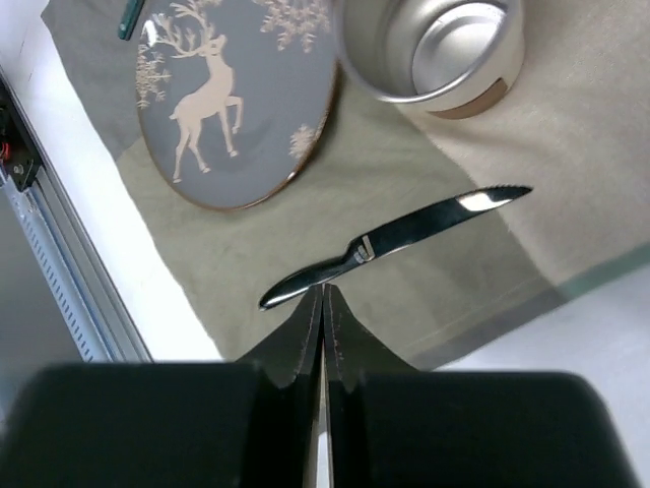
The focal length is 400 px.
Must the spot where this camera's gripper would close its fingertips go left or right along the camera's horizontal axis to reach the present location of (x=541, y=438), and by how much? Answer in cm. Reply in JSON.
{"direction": "right", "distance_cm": 1.8}

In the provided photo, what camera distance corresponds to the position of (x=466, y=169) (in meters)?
0.230

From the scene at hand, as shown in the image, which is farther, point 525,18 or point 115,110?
point 115,110

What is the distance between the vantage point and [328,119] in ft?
0.891

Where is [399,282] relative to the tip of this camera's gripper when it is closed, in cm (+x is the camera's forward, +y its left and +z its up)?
(11.1, -5.0, -0.4)

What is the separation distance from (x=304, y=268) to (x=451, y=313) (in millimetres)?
112

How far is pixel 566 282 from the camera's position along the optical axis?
0.211m

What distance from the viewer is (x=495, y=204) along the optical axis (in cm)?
22.4

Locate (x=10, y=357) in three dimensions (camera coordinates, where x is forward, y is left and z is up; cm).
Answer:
(64.8, 52.1, -17.9)

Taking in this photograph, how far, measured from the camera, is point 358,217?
0.270 metres

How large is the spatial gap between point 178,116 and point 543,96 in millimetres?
287

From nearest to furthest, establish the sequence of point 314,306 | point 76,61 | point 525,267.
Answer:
point 314,306 < point 525,267 < point 76,61

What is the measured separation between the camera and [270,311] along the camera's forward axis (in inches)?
12.78

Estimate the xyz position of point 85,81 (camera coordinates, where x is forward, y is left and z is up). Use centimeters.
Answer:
(42.7, 26.2, 18.2)

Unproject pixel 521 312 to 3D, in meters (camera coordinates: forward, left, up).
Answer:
(0.224, -0.111, -0.036)

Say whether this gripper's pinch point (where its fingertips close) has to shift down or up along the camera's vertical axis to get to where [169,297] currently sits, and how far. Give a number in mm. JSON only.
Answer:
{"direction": "down", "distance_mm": 32}

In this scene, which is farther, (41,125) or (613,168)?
(41,125)

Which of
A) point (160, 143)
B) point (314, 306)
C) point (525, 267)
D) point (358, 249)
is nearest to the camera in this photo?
point (314, 306)

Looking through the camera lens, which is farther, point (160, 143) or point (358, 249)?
point (160, 143)

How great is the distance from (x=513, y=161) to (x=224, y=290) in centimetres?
24.8

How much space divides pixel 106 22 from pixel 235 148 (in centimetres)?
22.9

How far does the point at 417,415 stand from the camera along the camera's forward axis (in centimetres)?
3.2

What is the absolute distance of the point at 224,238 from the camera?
0.338 metres

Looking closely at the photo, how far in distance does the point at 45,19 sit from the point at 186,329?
1.287 feet

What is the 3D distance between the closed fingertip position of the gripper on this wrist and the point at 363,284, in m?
0.129

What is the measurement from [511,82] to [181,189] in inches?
10.33

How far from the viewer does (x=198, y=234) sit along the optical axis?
35.4cm
